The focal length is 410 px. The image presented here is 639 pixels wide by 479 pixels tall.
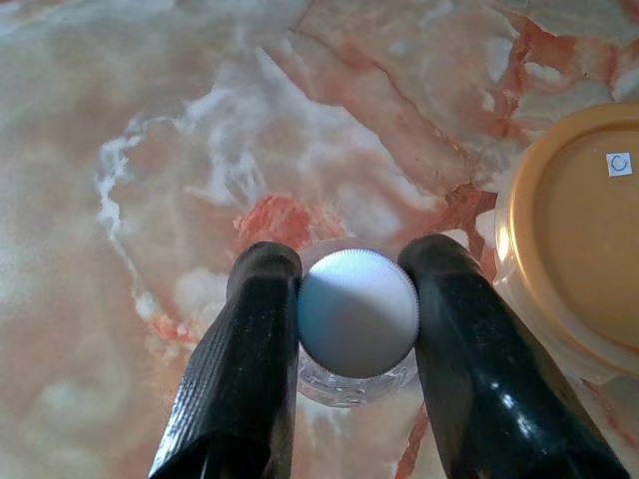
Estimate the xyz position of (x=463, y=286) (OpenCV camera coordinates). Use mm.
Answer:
(27, 9, 74)

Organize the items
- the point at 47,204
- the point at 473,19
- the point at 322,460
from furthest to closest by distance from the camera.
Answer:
1. the point at 473,19
2. the point at 47,204
3. the point at 322,460

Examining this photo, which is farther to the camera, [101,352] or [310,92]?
[310,92]

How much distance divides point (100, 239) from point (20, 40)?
151 millimetres

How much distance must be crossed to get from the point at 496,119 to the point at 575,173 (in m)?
0.08

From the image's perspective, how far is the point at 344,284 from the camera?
85mm

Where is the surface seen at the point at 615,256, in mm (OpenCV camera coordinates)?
(136, 9, 182)

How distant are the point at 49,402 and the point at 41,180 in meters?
0.13

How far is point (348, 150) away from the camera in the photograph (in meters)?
0.25

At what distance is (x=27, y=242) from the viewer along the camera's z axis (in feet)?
0.76

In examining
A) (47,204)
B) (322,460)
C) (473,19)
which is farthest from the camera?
(473,19)

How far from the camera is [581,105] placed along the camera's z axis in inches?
10.16

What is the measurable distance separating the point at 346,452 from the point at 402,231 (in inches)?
4.93

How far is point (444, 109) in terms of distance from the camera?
10.02 inches

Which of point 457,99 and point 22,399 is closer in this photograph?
point 22,399

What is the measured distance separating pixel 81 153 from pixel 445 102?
0.757 ft

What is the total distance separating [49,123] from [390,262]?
25.7 centimetres

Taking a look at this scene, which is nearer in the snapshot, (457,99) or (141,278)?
(141,278)

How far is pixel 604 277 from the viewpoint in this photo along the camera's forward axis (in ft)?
0.59

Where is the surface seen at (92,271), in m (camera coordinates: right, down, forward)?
(-0.131, 0.020, 0.227)

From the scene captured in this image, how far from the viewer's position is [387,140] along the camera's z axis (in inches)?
9.79

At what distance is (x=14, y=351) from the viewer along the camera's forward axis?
217mm

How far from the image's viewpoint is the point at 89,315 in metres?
0.22
